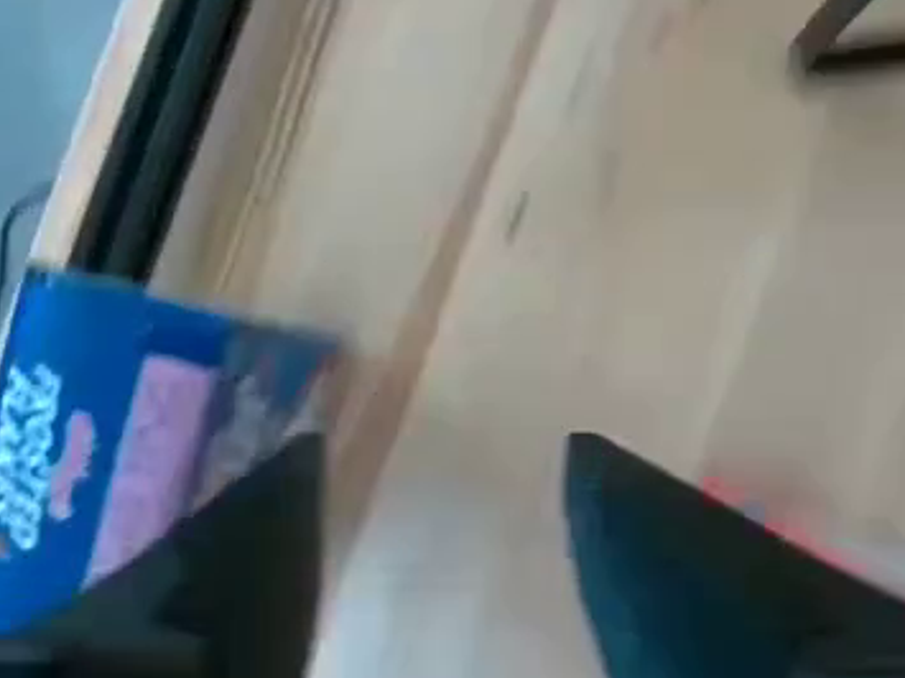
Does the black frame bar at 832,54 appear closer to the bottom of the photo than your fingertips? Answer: no
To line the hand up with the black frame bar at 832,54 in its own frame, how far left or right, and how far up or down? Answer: right 12.3 cm, up 4.9 cm
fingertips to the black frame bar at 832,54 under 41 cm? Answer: yes
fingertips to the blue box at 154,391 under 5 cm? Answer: no
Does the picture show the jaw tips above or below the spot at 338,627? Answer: above
